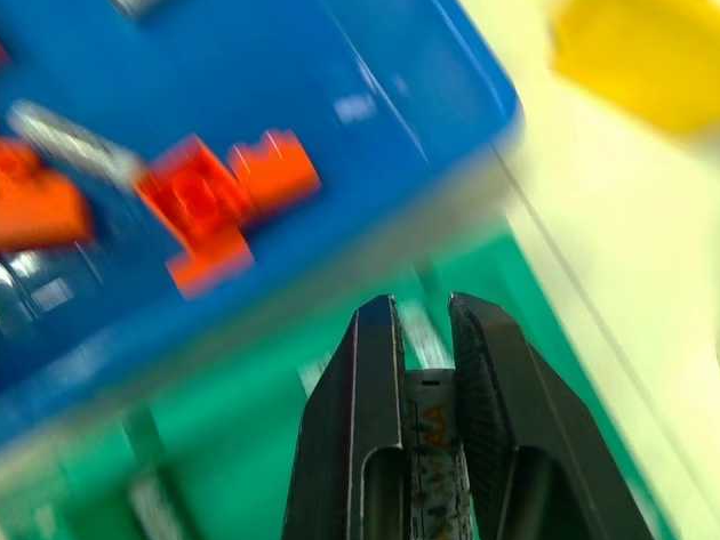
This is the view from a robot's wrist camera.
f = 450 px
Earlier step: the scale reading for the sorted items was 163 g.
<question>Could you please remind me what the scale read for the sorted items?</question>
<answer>163 g</answer>
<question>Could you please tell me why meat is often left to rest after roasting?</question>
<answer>Resting helps the meat keep more of its juices when it is carved.</answer>
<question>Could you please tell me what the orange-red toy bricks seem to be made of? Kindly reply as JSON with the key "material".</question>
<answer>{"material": "plastic"}</answer>
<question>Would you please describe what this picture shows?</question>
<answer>A dark gripper reaches over a green container beside a blue tray holding orange-red toy bricks, with something yellow on a pale surface at the upper right.</answer>
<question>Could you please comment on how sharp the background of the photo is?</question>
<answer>Quite blurry</answer>
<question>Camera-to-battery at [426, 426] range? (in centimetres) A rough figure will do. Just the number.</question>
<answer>8</answer>
